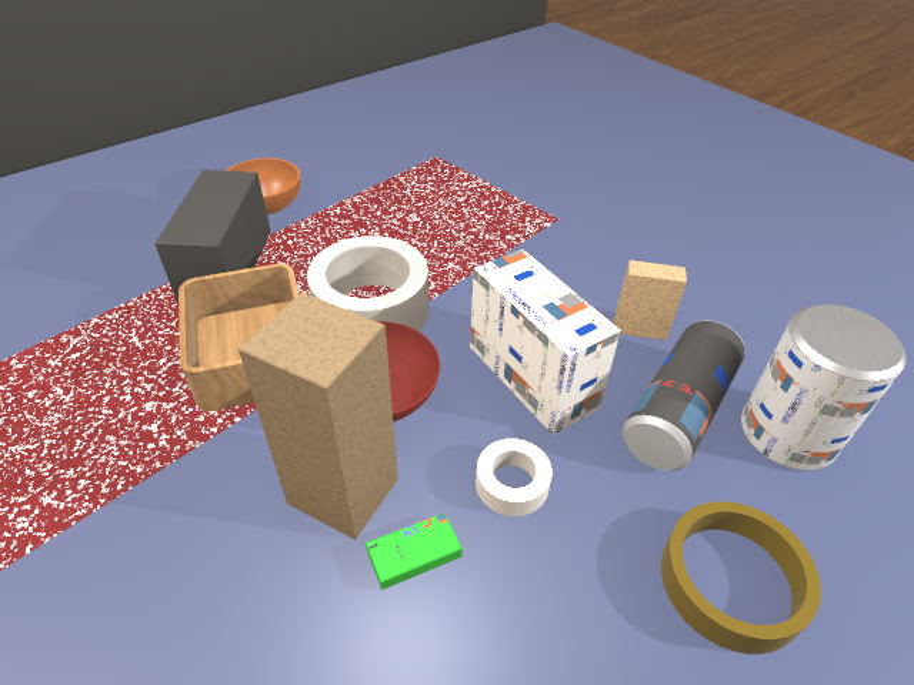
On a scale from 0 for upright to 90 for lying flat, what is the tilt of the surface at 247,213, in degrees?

Approximately 0°.

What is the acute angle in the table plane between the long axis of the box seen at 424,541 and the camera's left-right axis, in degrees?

Approximately 24°.

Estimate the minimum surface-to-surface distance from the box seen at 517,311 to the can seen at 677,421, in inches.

Approximately 1.1 in.

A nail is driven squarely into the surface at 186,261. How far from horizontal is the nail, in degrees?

Approximately 0°.

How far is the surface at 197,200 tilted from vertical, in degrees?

Approximately 90°.

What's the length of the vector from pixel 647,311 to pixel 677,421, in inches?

Approximately 5.6 in.

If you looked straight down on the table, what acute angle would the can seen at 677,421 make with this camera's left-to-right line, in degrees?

Approximately 55°.

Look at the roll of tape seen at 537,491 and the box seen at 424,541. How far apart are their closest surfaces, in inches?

Approximately 1.3 in.

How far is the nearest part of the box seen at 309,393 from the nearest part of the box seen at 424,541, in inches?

Approximately 0.5 in.

